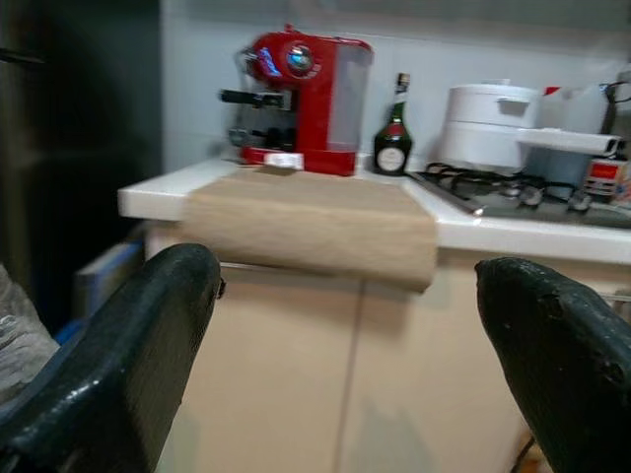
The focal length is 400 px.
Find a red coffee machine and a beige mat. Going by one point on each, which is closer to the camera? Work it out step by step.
Red coffee machine: at (296, 98), depth ~ 83.2 cm
Beige mat: at (311, 223), depth ~ 50.1 cm
Comparison: 50.1 < 83.2
Closer: beige mat
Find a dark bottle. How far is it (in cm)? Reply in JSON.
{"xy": [395, 123], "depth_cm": 92.9}
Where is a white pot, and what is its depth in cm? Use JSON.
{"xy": [488, 118], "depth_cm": 79.4}
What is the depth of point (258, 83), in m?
0.831
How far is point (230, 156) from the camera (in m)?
0.972
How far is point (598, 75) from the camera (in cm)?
101.0
